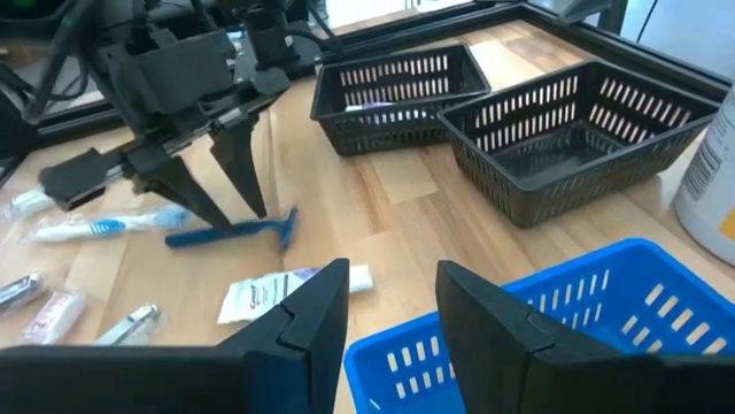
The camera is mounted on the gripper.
Query: What's the fingertip-to-target distance if the target is the razor at x=233, y=234? Tell me briefly.
Result: Around 23.4 cm to the razor at x=233, y=234.
Query: Lateral offset, tool tip to the light-blue toothbrush at x=103, y=225? Tell me briefly.
Result: Approximately 24.8 cm to the left.
Query: how much further does the gripper need to advance to be level with the light-blue toothbrush at x=103, y=225
Tell me briefly.
Result: Roughly 21.3 cm ahead of the tips.
